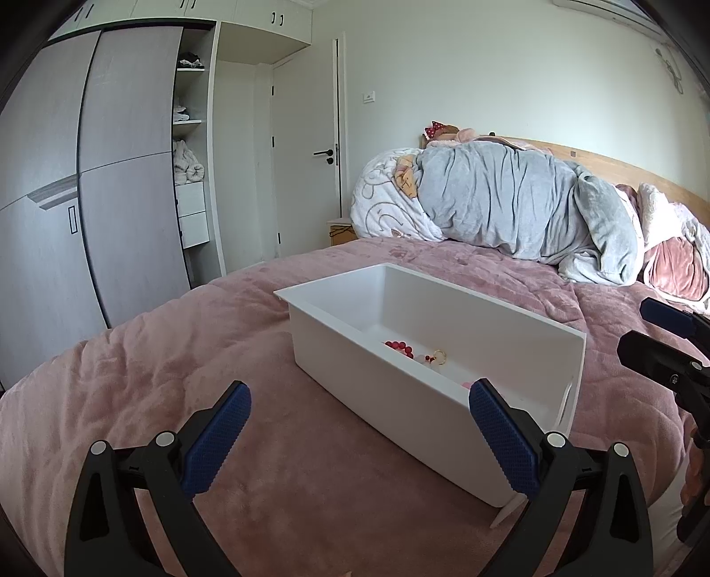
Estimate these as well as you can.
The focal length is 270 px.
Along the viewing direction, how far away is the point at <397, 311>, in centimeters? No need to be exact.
39cm
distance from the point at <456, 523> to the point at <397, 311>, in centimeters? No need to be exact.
29cm
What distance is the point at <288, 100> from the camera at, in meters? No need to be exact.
1.81m
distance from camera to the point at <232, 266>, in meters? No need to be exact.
2.28m
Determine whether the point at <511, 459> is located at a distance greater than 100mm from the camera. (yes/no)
no
